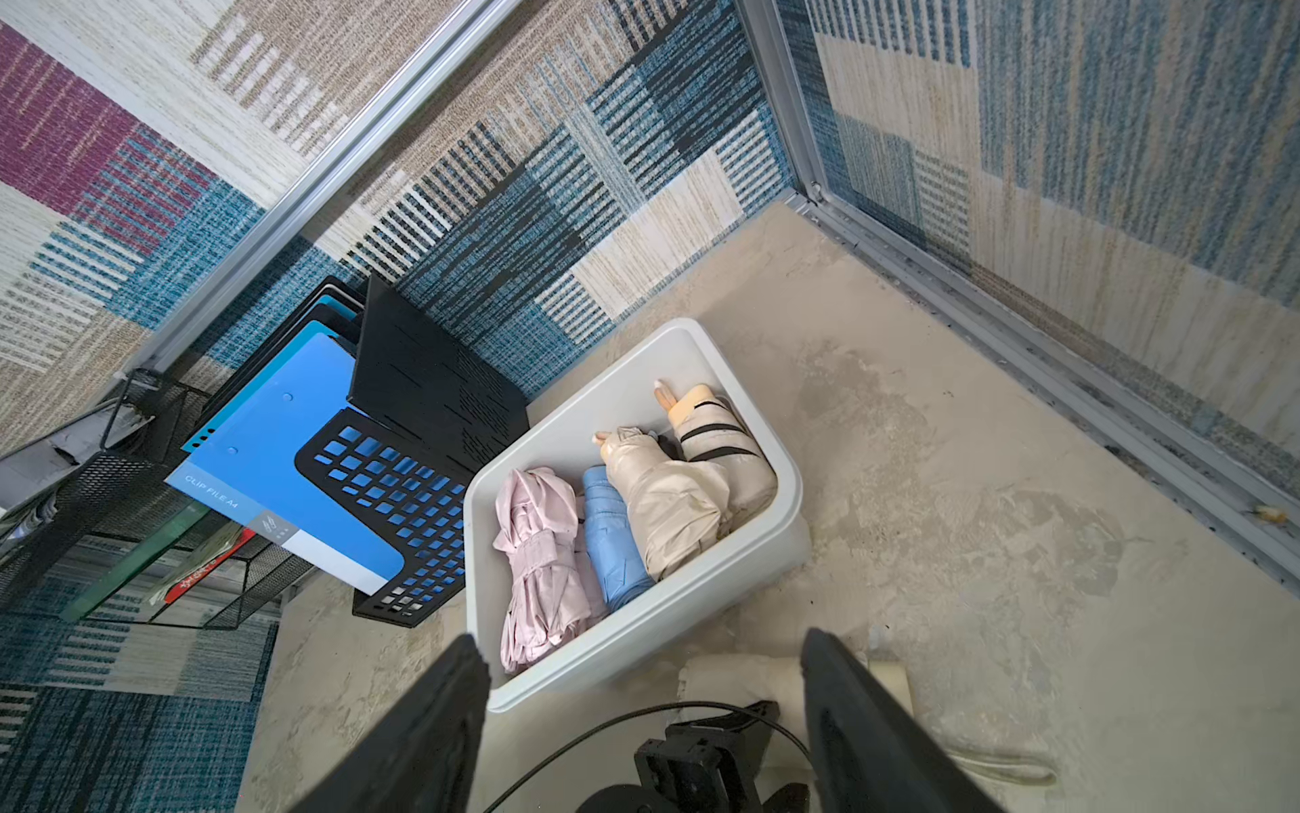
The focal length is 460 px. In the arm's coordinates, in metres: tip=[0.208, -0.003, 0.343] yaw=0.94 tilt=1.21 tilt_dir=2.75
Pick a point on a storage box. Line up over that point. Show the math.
Storage box: at (679, 357)
Where the gripper would land: (894, 759)
Offset right in the image ≈ -0.087 m
Offset up in the image ≈ 0.297 m
Image right, in the arm's axes = (cos(yaw), sin(yaw)) = (cos(0.94), sin(0.94)) = (0.590, 0.808)
Image up, in the arm's axes = (-sin(yaw), cos(yaw)) = (-0.808, 0.590)
Move = offset right * image right + offset up * image up = -0.087 * (0.590, 0.808) + 0.297 * (-0.808, 0.590) = (-0.291, 0.105) m
Target = tip + move = (0.208, -0.003) + (-0.291, 0.105) = (-0.083, 0.102) m
Length of the move = sqrt((-0.291)^2 + 0.105^2) = 0.309 m
Lined up before the move (within 0.02 m)? 0.309 >= 0.02, so no
